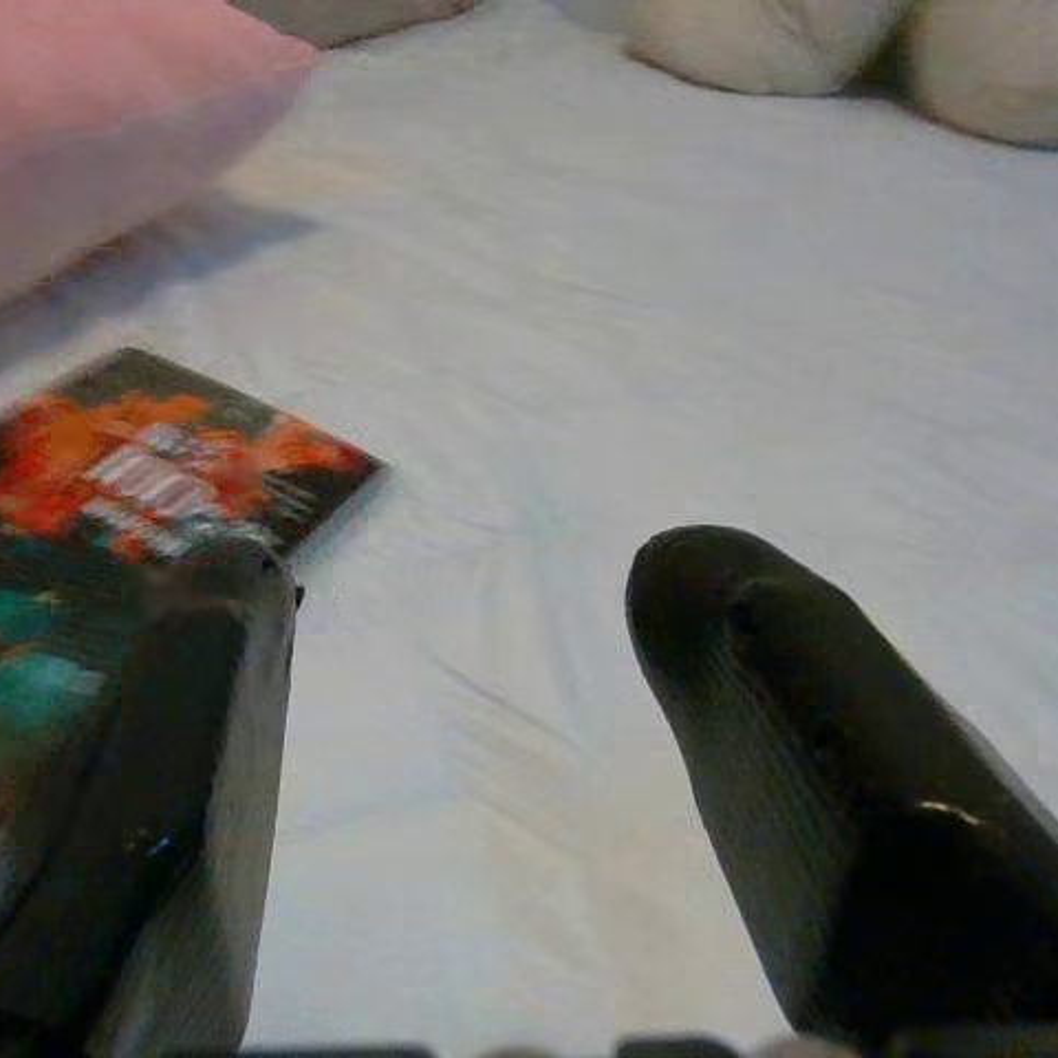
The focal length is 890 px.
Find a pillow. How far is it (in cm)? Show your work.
Position in the image: (743, 45)
Endpoints: (629, 47), (878, 47)
Size in the image = 878 - 629 = 249 px
Real size ~ 24.3 cm
Distance from the camera = focal length * real size / size in the image = 890 * 24.3 / 249 = 86.9 cm
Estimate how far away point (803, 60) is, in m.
0.86
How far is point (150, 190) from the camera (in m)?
0.43
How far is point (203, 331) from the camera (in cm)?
42.2
